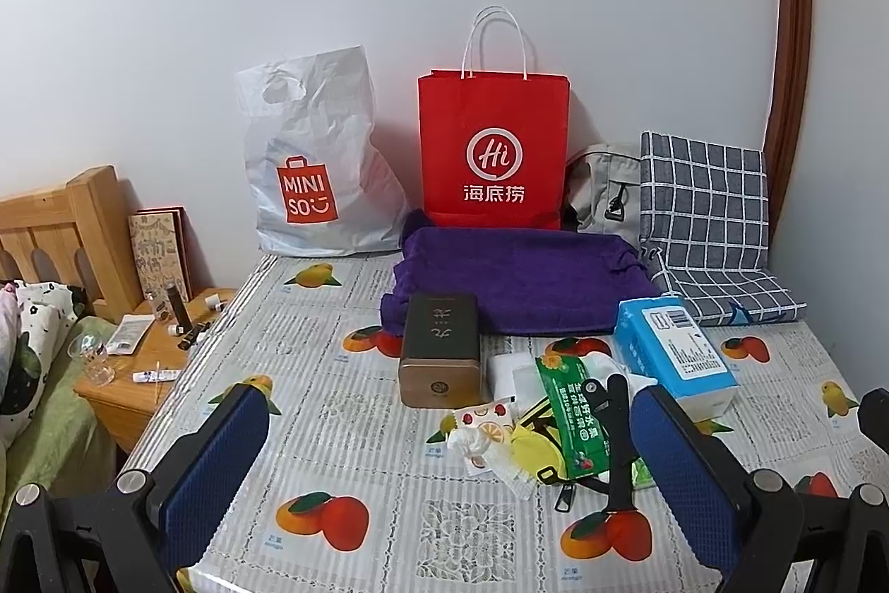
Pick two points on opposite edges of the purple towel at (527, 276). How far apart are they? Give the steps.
Real size ~ 36.9 cm
Edge pixels: (392, 276), (649, 276)
Apparent size = 649 - 392 = 257 px
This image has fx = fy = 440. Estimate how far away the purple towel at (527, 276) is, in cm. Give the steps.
Depth = focal length * real size / apparent size = 440 * 36.9 / 257 = 63.2 cm
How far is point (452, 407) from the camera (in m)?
0.434
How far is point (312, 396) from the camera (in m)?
0.443
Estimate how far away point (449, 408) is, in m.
0.436
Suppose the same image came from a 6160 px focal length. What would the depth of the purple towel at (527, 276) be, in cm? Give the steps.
Depth = focal length * real size / apparent size = 6160 * 36.9 / 257 = 884.5 cm
